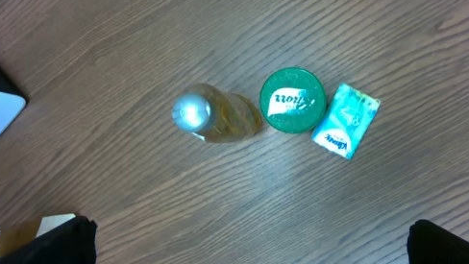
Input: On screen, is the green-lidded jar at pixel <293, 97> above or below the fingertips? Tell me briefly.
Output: In the picture, the green-lidded jar at pixel <293, 97> is above the fingertips.
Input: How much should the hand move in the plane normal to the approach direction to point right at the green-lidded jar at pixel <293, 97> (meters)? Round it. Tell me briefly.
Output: Shift 0.03 meters to the right and 0.03 meters down.
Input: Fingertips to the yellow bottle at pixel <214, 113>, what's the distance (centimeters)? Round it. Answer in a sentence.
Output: The gap from the gripper tips to the yellow bottle at pixel <214, 113> is around 15 centimeters.
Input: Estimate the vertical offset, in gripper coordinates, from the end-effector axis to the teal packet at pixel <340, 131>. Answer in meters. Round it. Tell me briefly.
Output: Move 0.08 meters down.
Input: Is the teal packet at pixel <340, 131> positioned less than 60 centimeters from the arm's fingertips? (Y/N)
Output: Y.
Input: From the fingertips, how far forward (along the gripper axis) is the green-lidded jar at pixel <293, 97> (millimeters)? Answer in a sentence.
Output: In the pointing direction, the distance still to close between the jaws and the green-lidded jar at pixel <293, 97> is 208 millimeters.
